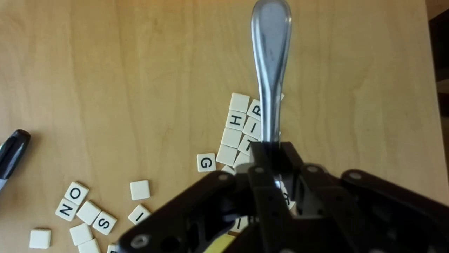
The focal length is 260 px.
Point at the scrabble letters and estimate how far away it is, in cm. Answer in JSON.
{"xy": [231, 137], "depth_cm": 27.2}
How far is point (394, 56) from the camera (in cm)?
27.6
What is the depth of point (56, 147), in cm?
27.9
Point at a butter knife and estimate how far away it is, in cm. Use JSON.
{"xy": [272, 52], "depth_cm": 14.7}
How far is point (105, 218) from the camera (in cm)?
27.3
